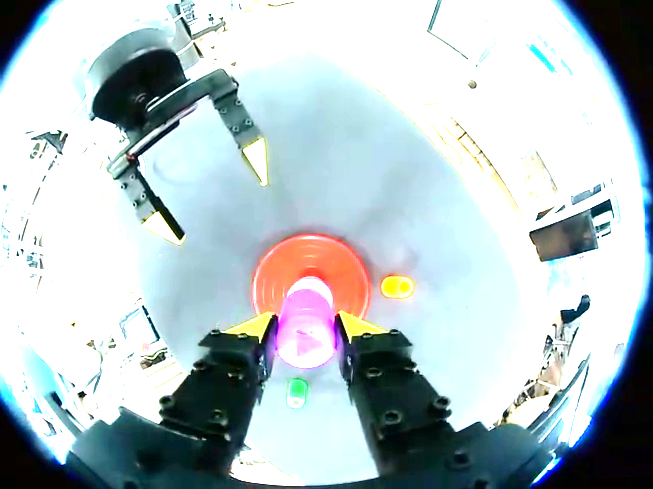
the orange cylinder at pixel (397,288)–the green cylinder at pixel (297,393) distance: 20.7 cm
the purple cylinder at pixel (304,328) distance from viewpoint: 9.3 cm
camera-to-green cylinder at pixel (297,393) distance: 24.9 cm
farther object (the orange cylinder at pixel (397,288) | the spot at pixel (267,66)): the spot at pixel (267,66)
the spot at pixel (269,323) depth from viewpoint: 9.3 cm
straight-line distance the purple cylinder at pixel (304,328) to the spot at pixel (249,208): 28.7 cm
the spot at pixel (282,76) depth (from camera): 40.3 cm
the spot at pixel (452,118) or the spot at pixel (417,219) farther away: the spot at pixel (452,118)
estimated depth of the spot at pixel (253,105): 38.7 cm
